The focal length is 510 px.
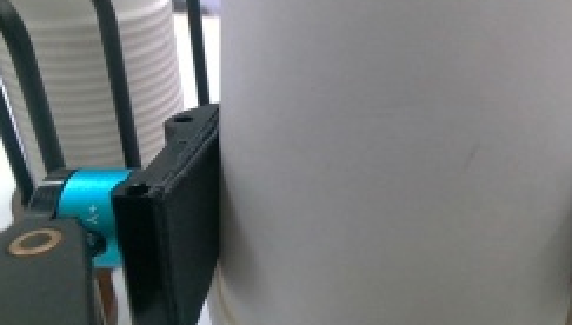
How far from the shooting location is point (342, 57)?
65 millimetres

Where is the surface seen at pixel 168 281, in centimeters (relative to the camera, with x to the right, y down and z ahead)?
(-1.7, 1.7, 7.8)

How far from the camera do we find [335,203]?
0.071 meters

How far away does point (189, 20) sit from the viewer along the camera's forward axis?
0.257 meters

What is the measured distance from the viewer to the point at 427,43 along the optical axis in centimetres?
6.2

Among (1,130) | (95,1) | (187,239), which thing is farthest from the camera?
(1,130)

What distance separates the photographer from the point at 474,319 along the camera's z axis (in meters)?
0.073

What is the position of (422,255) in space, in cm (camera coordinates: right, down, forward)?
(1.9, 1.3, 7.0)

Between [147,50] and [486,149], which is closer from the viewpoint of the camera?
[486,149]

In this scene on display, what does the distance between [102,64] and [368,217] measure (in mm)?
170

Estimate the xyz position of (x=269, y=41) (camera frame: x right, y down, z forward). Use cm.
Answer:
(-0.2, -1.7, 7.1)

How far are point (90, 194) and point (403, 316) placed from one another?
0.054 meters

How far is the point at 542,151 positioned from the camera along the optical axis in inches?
2.70

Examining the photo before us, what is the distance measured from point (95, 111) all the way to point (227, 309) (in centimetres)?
15.2

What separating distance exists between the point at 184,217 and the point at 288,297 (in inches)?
0.79

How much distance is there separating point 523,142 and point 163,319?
5.9cm

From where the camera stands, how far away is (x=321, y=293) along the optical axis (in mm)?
76

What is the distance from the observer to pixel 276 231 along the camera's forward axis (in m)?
0.078

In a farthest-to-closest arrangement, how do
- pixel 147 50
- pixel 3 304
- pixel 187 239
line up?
pixel 147 50
pixel 187 239
pixel 3 304

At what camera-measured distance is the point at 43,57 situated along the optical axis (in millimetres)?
207

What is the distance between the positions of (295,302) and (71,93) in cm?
16.9

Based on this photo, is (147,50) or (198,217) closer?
(198,217)

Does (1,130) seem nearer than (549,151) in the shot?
No
